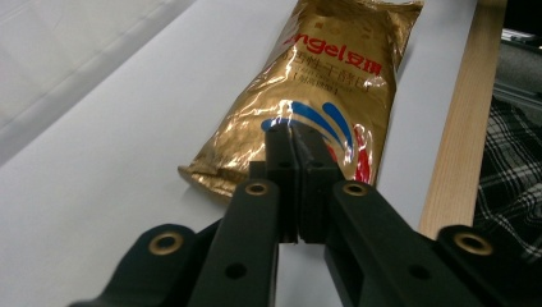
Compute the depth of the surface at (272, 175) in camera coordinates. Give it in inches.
3.3 inches
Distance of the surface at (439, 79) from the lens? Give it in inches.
8.0 inches
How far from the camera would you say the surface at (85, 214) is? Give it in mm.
139 millimetres
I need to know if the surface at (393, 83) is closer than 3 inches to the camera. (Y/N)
N
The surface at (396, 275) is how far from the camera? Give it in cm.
4.9 centimetres
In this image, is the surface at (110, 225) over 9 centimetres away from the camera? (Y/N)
Y
